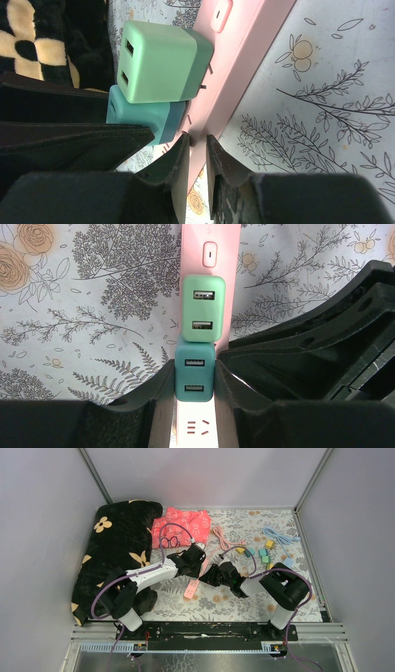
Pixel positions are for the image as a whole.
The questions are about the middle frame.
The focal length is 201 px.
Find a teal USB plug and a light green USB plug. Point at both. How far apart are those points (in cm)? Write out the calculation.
Teal USB plug: pixel (194, 373), depth ≈ 12.9 cm
Light green USB plug: pixel (202, 308), depth ≈ 11.8 cm
Difference across the image ≈ 4.1 cm
Depth difference = 12.9 - 11.8 = 1.1 cm
Distance = sqrt(difference across the image^2 + depth difference^2) = sqrt(4.1^2 + 1.1^2) = 4.2 cm
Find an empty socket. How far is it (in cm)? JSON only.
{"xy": [195, 428], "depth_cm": 20.2}
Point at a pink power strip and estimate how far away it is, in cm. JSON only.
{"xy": [210, 242], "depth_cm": 14.6}
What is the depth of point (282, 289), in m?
0.192
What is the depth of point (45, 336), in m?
0.191
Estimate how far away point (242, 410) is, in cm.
6.0
